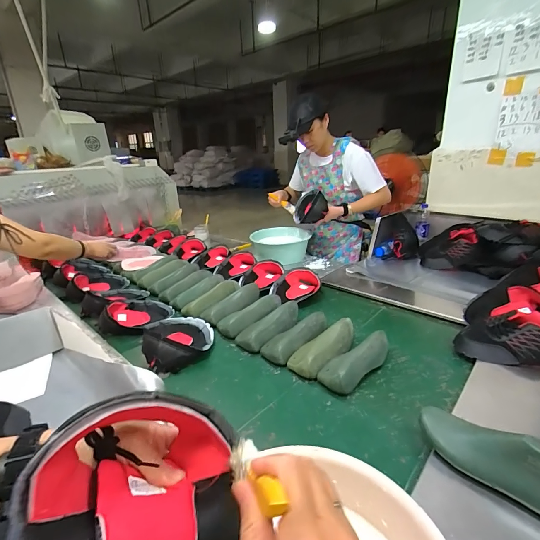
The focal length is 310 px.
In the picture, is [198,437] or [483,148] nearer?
[198,437]

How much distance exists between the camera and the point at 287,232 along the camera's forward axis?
176.4cm

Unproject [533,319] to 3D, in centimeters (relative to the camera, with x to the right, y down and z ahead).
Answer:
(70.5, 13.3, 84.0)

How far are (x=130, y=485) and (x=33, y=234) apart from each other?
107.1 cm

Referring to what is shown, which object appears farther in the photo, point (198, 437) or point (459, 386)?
point (459, 386)

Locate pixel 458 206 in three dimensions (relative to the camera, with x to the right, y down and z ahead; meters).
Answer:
(0.955, -0.320, 1.591)

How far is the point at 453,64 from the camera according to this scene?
4.936 ft

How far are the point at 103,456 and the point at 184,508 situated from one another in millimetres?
85

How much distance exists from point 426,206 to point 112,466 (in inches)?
69.82

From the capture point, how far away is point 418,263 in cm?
146.9

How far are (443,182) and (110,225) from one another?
7.005 feet

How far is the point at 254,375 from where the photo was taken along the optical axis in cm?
83.8

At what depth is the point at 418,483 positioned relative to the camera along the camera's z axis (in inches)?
20.16

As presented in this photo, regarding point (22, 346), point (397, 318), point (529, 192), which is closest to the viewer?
point (22, 346)

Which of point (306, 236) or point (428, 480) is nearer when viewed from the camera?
point (428, 480)

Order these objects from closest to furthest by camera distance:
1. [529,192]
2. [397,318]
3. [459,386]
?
[459,386] → [397,318] → [529,192]

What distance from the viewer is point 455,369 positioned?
827 millimetres

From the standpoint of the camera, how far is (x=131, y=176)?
7.248 feet

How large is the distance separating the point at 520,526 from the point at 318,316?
62.3cm

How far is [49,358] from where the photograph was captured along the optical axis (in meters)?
0.90

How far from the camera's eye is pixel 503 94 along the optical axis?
1.40m

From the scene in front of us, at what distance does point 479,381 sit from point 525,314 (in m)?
0.27

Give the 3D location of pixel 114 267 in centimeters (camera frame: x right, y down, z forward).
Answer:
(-81.8, -1.4, 165.9)
